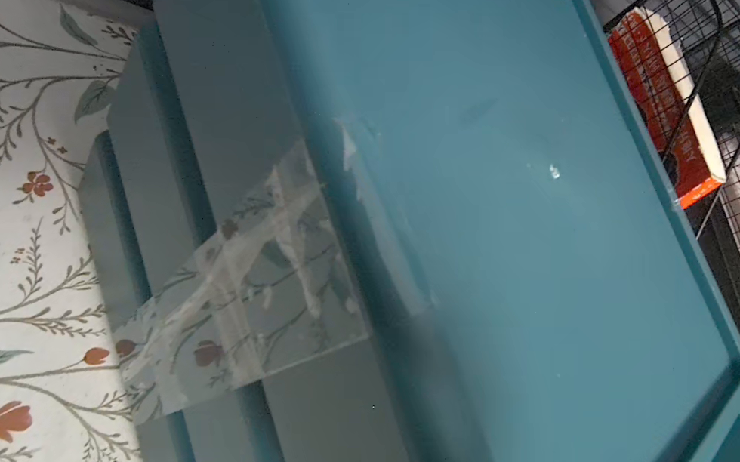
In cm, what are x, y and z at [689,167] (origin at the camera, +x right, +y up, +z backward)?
(20.7, 3.8, -31.1)

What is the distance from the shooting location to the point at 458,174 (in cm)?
14.1

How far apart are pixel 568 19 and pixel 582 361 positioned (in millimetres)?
151

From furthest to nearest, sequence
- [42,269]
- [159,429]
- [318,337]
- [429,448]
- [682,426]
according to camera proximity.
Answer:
[42,269]
[159,429]
[682,426]
[318,337]
[429,448]

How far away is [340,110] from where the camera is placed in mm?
120

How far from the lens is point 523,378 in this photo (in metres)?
0.13

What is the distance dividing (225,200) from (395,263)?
67mm

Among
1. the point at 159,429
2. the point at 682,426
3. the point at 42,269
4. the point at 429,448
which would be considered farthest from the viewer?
the point at 42,269

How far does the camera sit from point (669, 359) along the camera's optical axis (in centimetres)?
17.6

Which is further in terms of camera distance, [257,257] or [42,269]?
[42,269]

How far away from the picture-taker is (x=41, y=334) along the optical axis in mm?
264

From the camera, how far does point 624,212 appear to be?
19.3 centimetres

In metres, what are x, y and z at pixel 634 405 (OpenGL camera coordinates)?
(0.083, -0.051, -0.154)

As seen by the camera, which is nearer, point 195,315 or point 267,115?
point 267,115

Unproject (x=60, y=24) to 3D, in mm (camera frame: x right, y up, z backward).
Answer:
(-185, 117, -318)

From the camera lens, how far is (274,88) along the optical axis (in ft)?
0.42

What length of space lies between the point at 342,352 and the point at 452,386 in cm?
2.8

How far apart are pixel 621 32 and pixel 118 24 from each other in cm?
35.5

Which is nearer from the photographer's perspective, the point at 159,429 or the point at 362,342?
the point at 362,342

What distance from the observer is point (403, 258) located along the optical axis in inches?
4.45

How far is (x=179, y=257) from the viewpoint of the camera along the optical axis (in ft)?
0.61

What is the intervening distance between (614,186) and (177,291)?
17.2 centimetres

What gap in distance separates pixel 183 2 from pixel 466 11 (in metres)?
0.09
